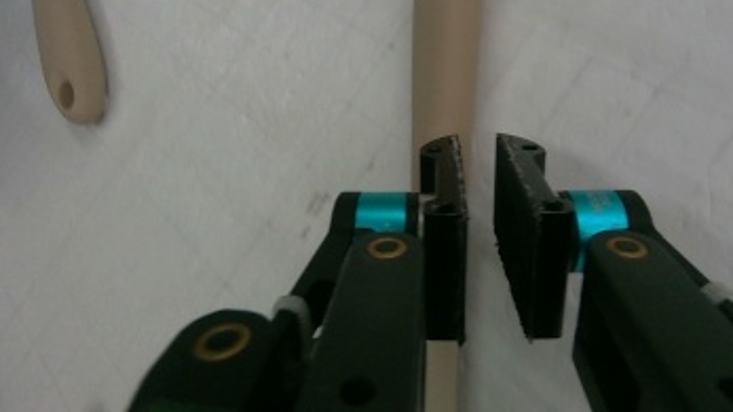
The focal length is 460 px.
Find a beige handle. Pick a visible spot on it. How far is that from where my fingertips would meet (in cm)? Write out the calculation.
Where the fingertips would meet: at (467, 184), depth: about 11.2 cm
Beige handle: at (66, 30), depth: about 19.7 cm
Forward = object depth - fingertip depth = 19.7 - 11.2 = 8.5 cm
Right of the fingertips: about -16.7 cm
Down from the fingertips: about -6.2 cm
Distance = sqrt(forward^2 + right^2 + down^2) = sqrt(8.5^2 + (-16.7)^2 + (-6.2)^2) = 19.7 cm
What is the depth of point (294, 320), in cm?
6.4
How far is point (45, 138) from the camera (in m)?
0.21
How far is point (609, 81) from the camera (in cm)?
12.1
